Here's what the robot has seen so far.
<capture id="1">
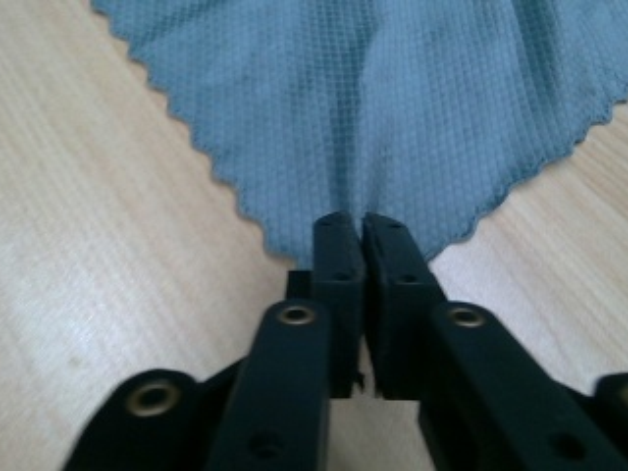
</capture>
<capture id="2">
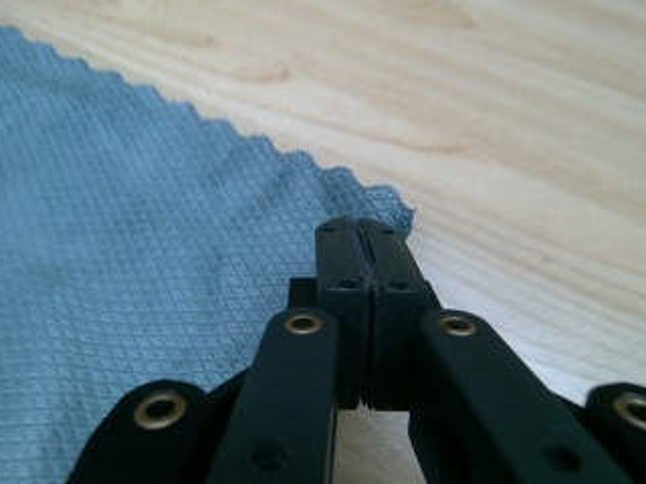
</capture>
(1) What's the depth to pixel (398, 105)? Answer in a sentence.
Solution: The range from the camera to pixel (398, 105) is 151 millimeters.
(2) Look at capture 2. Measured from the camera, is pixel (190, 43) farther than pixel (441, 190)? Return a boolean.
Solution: true
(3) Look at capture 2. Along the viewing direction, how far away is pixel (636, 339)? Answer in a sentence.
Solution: In camera coordinates, pixel (636, 339) has a depth of 115 millimeters.
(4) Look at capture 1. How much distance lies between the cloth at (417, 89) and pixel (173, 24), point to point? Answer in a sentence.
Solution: The real-world distance between the cloth at (417, 89) and pixel (173, 24) is approximately 85 millimeters.
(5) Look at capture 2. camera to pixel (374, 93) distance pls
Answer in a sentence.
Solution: Looking through the camera, pixel (374, 93) is about 153 millimeters away.
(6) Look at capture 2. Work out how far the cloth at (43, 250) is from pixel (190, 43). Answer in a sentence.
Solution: The direct distance between the cloth at (43, 250) and pixel (190, 43) works out to 98 millimeters.
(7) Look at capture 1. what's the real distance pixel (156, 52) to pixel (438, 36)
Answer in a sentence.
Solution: Pixel (156, 52) and pixel (438, 36) are 95 millimeters apart.
